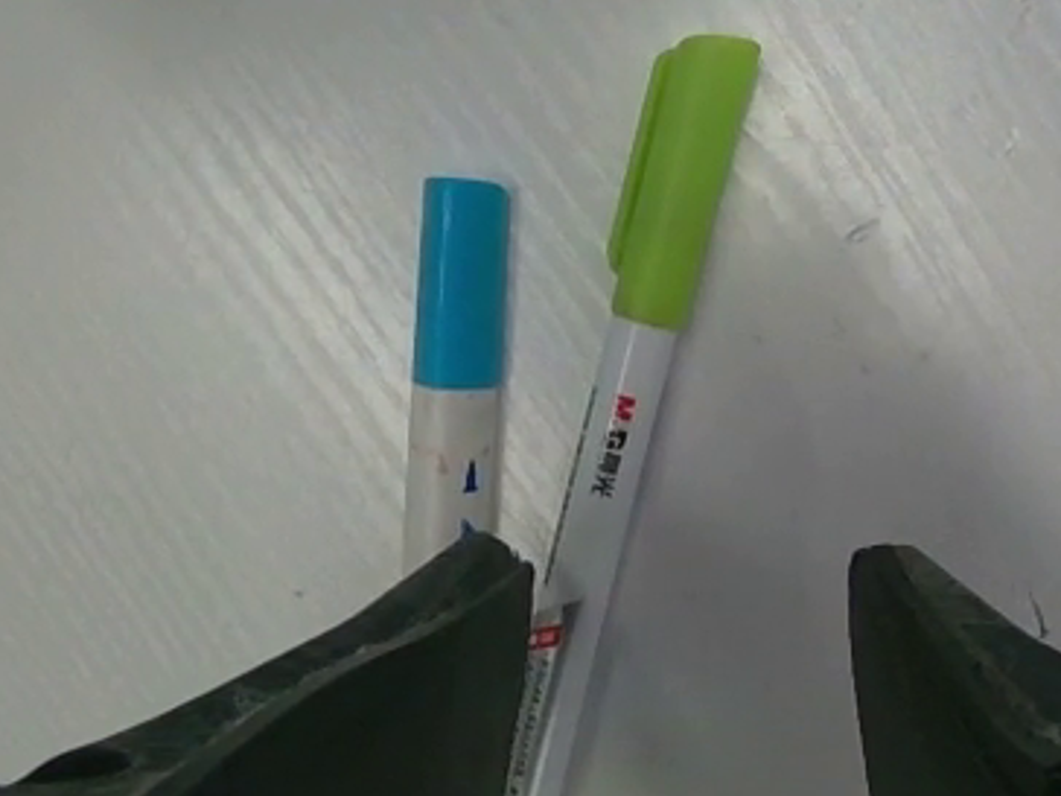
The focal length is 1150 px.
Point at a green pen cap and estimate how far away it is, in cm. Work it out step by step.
Position in the image: (686, 153)
Edge pixels: (634, 322), (715, 36)
Apparent span = √((715 - 634)² + (322 - 36)²) = 297 px
Physical span ≈ 4.1 cm
Distance from the camera = focal length × physical span / apparent span = 1150 × 4.1 / 297 = 15.9 cm
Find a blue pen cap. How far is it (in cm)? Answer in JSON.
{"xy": [464, 255], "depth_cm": 16.5}
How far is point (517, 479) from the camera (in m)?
0.176
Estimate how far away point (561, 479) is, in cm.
17.6
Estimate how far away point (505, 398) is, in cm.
17.5
